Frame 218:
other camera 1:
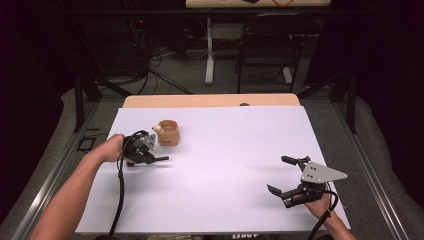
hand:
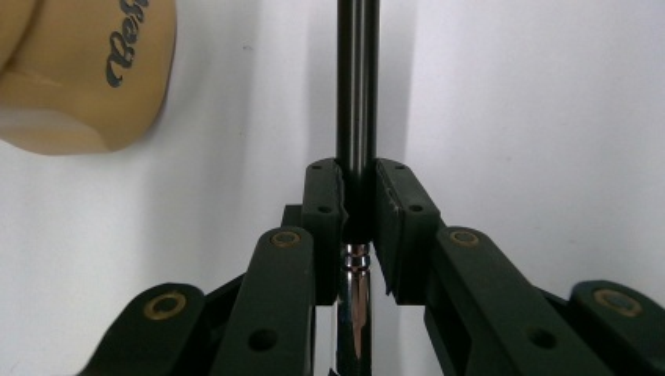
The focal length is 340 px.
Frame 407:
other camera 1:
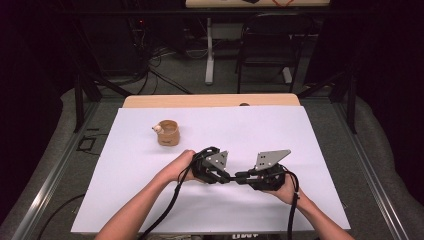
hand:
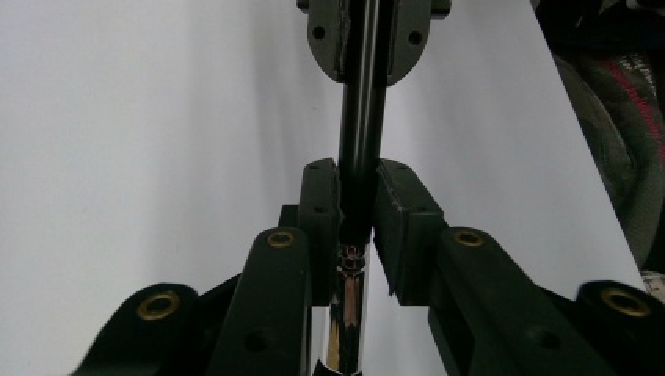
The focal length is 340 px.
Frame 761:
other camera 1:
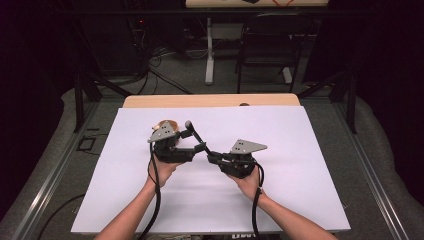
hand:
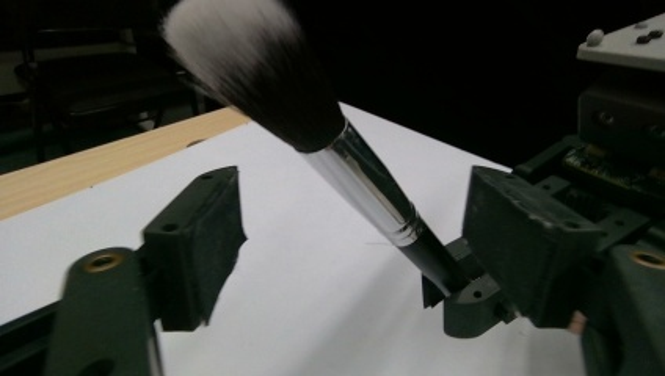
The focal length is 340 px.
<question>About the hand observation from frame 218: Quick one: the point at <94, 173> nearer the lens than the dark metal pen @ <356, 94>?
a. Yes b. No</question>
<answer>b.</answer>
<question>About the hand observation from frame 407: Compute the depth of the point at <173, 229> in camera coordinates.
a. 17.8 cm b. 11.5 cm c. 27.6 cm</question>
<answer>a.</answer>
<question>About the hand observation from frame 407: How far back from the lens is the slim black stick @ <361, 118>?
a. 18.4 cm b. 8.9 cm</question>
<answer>b.</answer>
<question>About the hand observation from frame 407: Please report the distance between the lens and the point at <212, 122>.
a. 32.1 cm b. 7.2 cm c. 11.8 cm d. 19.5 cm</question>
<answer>d.</answer>
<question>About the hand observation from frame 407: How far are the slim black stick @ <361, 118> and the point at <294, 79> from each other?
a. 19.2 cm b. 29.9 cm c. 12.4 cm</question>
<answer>c.</answer>
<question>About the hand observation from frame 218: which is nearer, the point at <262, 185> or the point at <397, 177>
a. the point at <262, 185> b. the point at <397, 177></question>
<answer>b.</answer>
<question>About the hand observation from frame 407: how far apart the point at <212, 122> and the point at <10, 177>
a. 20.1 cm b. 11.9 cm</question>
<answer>b.</answer>
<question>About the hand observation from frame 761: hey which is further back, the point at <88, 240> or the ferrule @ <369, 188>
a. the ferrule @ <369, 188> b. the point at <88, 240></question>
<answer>b.</answer>
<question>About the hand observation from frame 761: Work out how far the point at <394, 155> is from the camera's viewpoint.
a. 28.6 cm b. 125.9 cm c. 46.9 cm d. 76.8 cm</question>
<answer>c.</answer>
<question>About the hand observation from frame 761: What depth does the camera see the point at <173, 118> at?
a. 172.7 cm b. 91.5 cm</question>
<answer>a.</answer>
